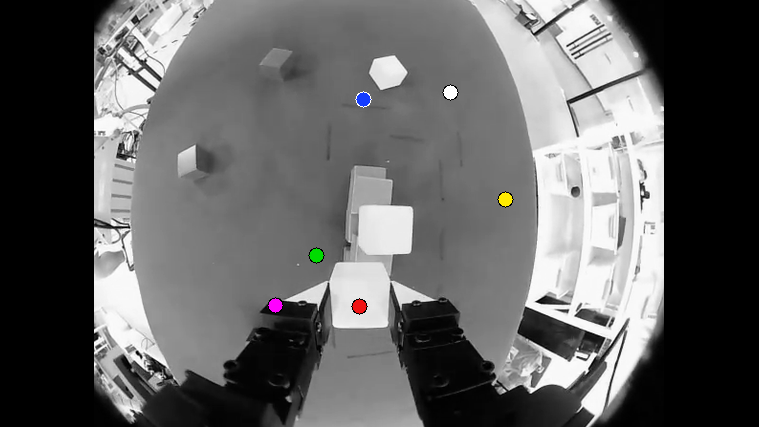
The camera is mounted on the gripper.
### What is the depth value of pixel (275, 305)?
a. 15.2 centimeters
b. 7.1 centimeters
b

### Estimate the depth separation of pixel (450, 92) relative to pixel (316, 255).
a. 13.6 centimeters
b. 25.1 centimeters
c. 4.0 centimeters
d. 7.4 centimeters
c

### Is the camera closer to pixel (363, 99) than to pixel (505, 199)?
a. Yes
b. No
a

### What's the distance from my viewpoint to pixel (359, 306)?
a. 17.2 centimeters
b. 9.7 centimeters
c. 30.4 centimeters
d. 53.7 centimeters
b

